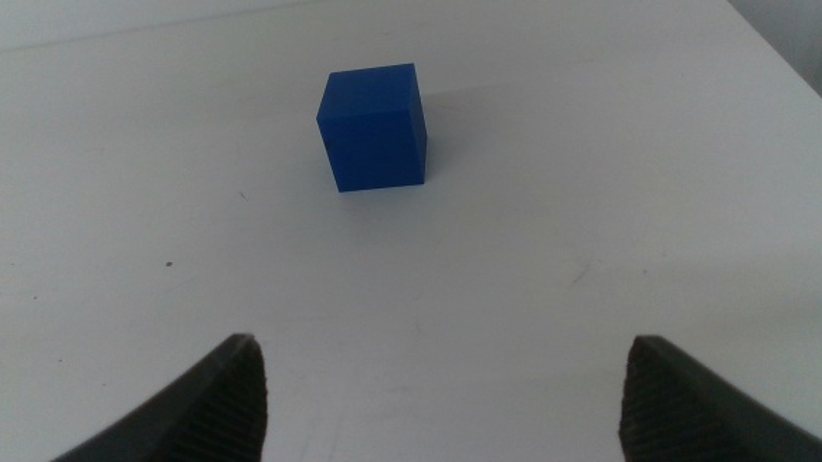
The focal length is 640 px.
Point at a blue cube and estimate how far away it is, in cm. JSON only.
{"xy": [372, 112], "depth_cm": 33.3}
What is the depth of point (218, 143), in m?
0.437
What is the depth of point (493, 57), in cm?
46.5
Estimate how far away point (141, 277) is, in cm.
34.0
